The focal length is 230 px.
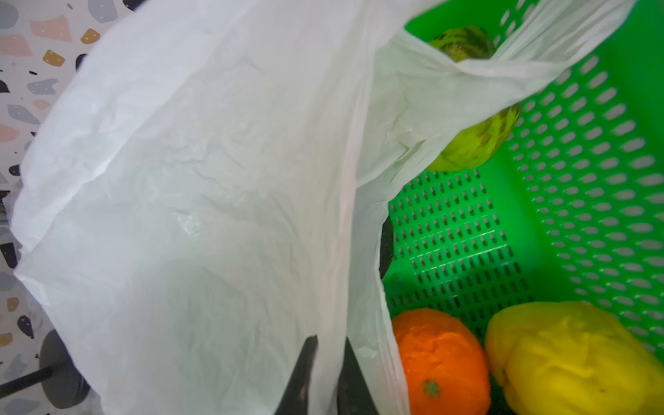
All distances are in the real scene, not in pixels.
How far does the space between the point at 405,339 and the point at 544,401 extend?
0.07 metres

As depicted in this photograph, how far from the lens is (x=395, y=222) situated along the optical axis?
20.5 centimetres

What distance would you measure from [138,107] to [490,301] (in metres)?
0.26

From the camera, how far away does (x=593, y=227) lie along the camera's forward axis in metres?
0.14

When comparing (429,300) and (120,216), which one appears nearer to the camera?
(120,216)

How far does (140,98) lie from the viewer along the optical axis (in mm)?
118

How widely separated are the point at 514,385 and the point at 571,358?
0.103ft

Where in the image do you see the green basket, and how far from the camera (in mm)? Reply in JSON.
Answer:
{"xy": [592, 201], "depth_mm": 137}

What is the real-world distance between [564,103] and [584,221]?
70mm

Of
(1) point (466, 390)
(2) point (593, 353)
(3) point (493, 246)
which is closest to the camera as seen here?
(2) point (593, 353)

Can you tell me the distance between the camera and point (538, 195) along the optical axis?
6.62 inches

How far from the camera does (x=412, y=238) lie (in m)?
0.20

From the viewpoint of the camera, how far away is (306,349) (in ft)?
0.25

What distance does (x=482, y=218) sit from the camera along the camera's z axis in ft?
0.60

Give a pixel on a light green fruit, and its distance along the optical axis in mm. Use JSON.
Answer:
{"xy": [474, 143], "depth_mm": 139}

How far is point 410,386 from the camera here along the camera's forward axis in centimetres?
14.9

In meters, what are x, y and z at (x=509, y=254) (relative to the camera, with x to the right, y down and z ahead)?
(0.139, 0.027, 0.179)

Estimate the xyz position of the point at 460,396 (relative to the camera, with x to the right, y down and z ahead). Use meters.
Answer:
(0.080, 0.102, 0.141)
